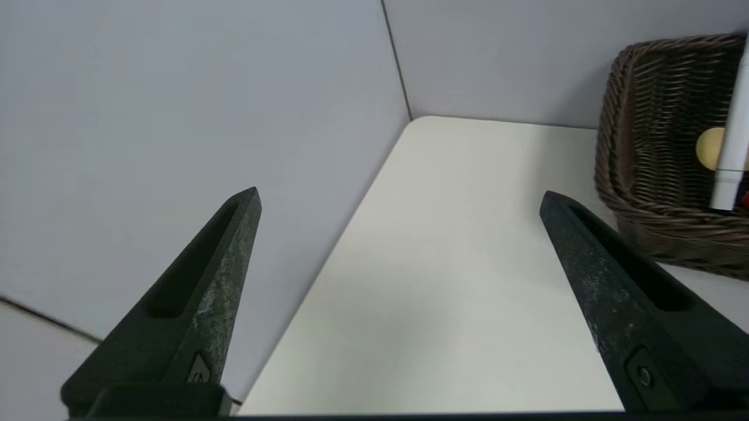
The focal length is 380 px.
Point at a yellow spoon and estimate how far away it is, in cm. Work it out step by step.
Pixel: (709, 148)
Edge pixels: (703, 165), (713, 127)
Apparent size = √((713 - 703)² + (165 - 127)²) = 39 px
Actual size ≈ 3.3 cm
Depth = focal length · actual size / apparent size = 380 · 3.3 / 39 = 32.2 cm
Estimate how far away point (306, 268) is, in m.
0.391
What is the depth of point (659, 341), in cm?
7.2
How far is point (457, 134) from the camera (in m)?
0.482
